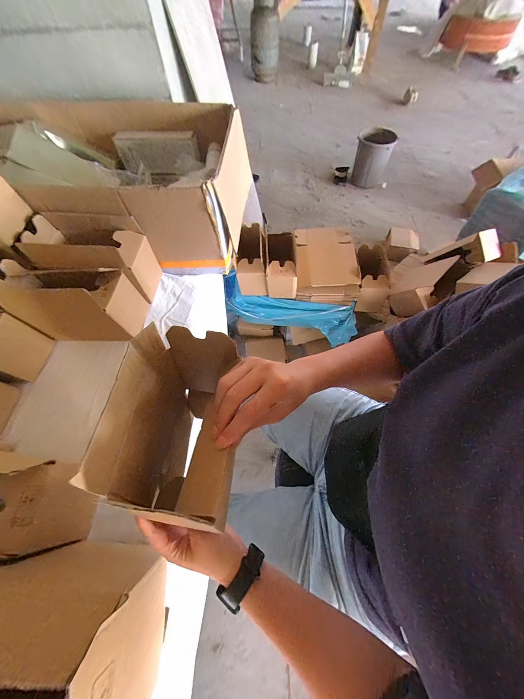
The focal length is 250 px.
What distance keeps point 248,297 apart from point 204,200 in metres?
0.454

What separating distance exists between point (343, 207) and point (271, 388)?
192.3cm

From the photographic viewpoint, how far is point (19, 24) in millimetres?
599

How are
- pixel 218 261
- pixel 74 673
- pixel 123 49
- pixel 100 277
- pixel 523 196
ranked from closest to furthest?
1. pixel 74 673
2. pixel 100 277
3. pixel 218 261
4. pixel 123 49
5. pixel 523 196

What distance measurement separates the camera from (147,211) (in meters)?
0.463

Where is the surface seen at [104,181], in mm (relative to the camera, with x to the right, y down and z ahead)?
(-326, -348, 512)

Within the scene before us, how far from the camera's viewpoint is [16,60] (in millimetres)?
643

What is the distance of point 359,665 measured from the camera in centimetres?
24.2

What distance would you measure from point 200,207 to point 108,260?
192 mm

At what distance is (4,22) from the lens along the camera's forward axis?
1.943 feet

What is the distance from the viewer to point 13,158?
0.518 m

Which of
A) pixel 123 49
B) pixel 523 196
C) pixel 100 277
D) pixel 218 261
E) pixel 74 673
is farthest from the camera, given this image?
pixel 523 196

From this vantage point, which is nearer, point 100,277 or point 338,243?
point 100,277

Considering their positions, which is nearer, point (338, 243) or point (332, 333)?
point (338, 243)

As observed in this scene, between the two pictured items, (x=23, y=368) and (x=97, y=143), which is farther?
(x=97, y=143)

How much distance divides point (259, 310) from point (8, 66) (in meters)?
0.925

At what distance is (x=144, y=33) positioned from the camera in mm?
630

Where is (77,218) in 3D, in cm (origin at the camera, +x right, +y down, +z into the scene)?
(-34.6, -24.7, 46.5)

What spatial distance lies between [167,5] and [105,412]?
1081mm

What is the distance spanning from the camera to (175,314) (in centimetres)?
57.1

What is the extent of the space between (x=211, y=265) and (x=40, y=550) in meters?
0.553

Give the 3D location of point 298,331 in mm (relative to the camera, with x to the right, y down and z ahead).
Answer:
(161, -81, 1093)

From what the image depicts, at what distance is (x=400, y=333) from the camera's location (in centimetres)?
35.0
